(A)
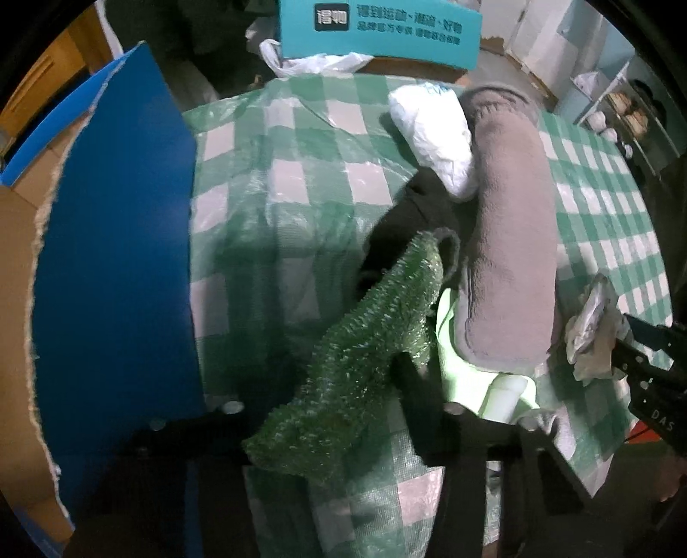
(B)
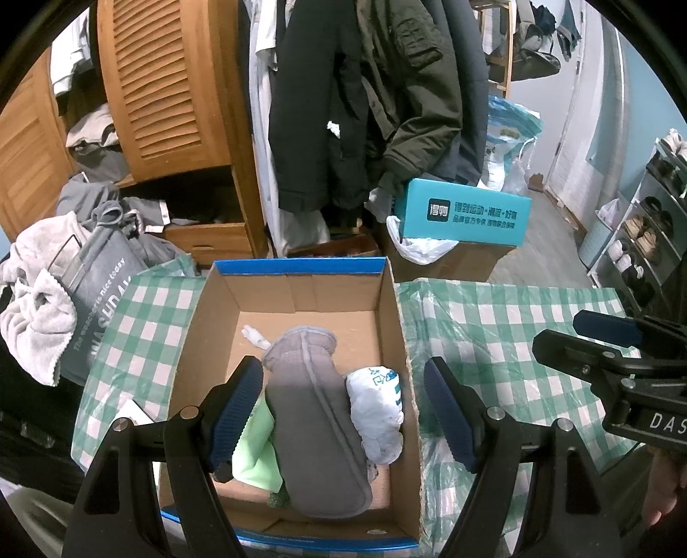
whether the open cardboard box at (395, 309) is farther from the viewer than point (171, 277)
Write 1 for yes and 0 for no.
0
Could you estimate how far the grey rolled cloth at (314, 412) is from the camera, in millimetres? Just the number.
234
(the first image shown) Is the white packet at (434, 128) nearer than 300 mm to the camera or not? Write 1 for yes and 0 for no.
1
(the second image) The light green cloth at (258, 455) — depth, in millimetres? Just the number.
220
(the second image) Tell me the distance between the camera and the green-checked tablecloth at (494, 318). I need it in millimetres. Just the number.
380
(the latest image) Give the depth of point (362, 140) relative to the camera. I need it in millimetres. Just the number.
498
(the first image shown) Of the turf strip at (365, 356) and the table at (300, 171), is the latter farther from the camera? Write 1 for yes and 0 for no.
1
